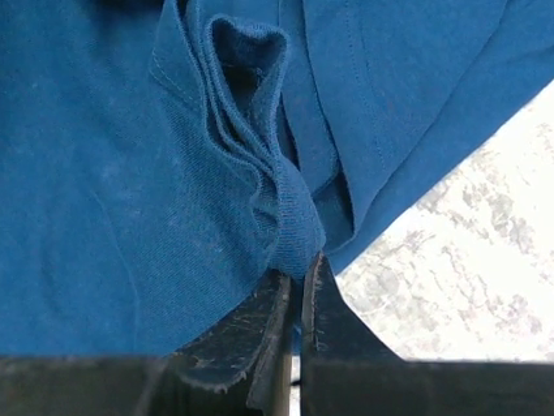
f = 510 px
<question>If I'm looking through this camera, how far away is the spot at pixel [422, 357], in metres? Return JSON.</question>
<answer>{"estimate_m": 0.260}</answer>
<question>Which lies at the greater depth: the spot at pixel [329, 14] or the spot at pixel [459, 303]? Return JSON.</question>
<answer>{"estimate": "spot at pixel [459, 303]"}</answer>
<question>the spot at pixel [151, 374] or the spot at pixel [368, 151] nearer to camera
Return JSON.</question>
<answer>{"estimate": "spot at pixel [151, 374]"}</answer>
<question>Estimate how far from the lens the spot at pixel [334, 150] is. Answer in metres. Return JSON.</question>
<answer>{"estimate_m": 0.206}</answer>
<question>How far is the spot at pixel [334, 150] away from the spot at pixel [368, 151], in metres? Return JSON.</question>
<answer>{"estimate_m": 0.014}</answer>
